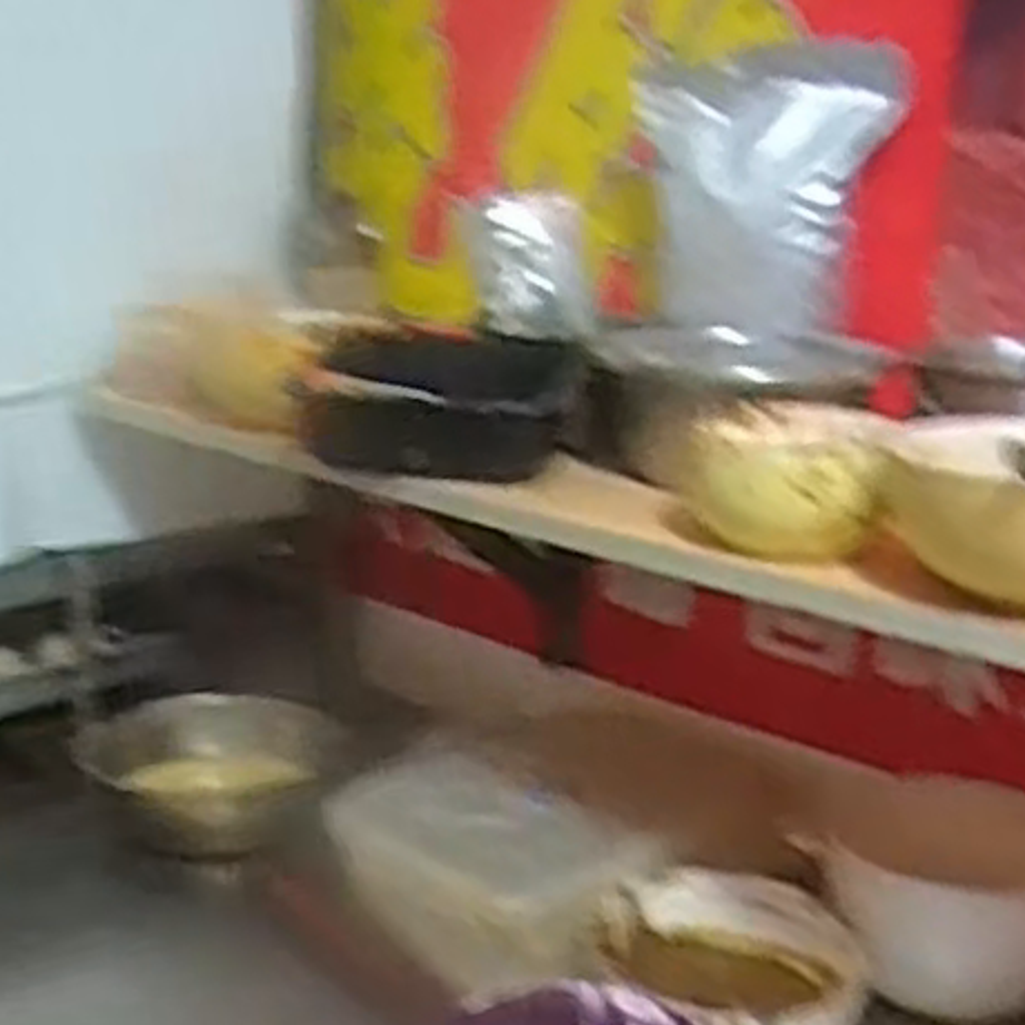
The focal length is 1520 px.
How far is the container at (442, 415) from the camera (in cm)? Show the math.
Edges: (305, 391), (570, 413)
Actual span ≈ 18.1 cm
Apparent span = √((570 - 305)² + (413 - 391)²) = 266 px
Depth = focal length × actual span / apparent span = 1520 × 18.1 / 266 = 103.4 cm
